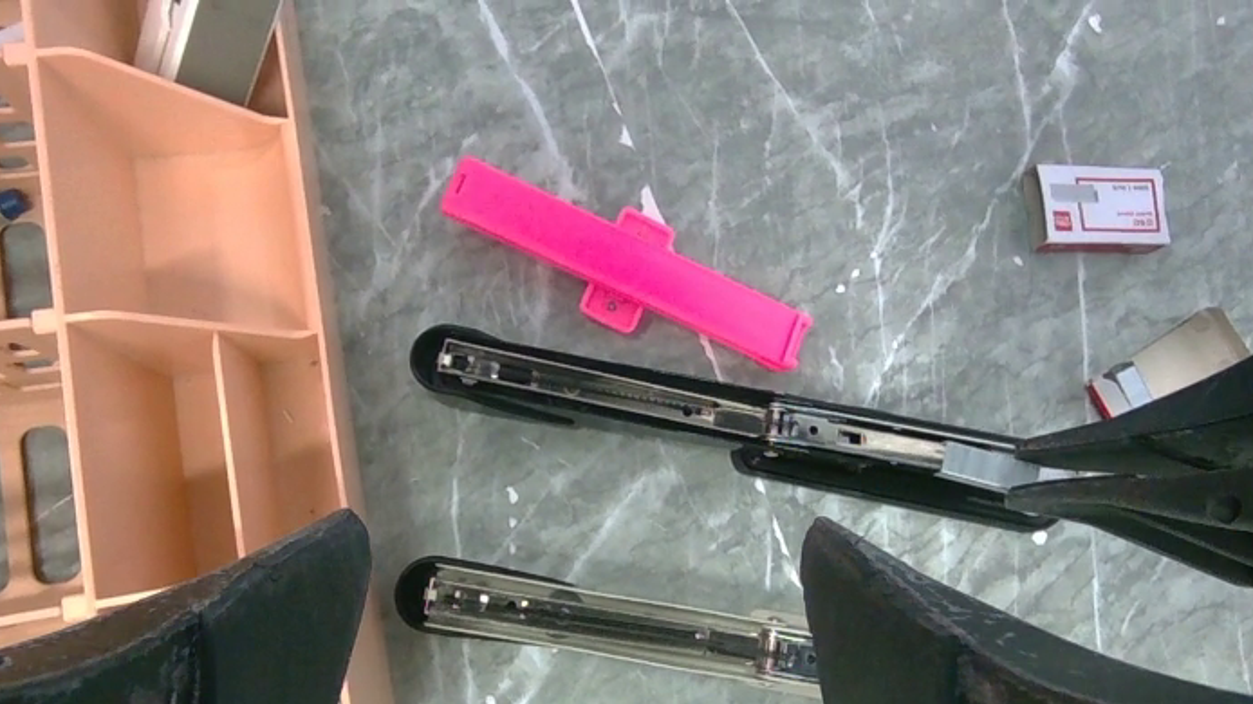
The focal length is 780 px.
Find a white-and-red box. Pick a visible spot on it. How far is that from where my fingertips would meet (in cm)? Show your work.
Where the fingertips would meet: at (581, 529), depth ≈ 14.9 cm
White-and-red box: at (1096, 203), depth ≈ 36.8 cm
Forward = object depth − fingertip depth = 36.8 − 14.9 = 21.9 cm
Right of the fingertips ≈ 23.6 cm
Down from the fingertips ≈ -12.9 cm
Total distance = √(forward² + right² + down²) = √(21.9² + 23.6² + (-12.9)²) = 34.7 cm
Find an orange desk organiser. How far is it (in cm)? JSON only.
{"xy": [172, 361], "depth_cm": 26.9}
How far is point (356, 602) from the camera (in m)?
0.14
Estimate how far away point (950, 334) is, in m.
0.36
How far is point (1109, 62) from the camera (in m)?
0.39
